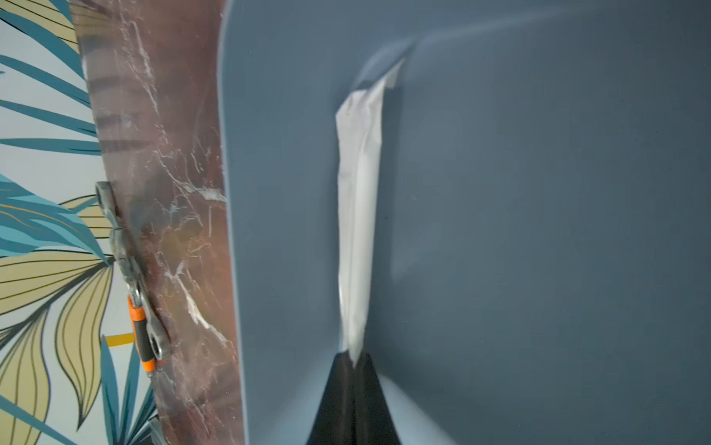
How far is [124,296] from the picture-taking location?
431 millimetres

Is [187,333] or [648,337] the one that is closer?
[648,337]

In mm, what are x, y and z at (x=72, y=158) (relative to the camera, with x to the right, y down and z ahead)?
(-421, -88, 378)

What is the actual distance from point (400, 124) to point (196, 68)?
15.6 cm

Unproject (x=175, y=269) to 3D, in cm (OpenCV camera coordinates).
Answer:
(-16.7, 4.1, 24.1)

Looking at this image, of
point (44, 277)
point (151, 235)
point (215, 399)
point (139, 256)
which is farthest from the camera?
point (44, 277)

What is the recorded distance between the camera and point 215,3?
5.30 inches

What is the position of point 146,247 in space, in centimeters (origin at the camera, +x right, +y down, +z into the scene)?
(-23.3, 2.6, 28.9)

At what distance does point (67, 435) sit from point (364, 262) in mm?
595

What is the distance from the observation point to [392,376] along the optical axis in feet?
0.309

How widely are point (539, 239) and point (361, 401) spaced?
5.8 cm

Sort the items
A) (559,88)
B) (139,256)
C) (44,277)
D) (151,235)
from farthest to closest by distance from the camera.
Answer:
(44,277), (139,256), (151,235), (559,88)

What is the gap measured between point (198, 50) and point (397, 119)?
0.504ft

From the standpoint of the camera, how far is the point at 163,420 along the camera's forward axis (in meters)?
0.383

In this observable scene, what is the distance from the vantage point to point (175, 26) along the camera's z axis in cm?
16.5

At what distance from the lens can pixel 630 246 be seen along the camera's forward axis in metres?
0.051

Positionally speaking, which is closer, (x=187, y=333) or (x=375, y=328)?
(x=375, y=328)

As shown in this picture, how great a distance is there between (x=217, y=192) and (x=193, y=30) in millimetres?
91

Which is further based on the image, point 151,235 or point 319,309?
point 151,235

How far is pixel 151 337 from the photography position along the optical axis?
300mm

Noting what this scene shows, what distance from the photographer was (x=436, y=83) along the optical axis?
0.060 metres

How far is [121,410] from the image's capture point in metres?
0.431

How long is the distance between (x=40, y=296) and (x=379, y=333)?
1.728 ft
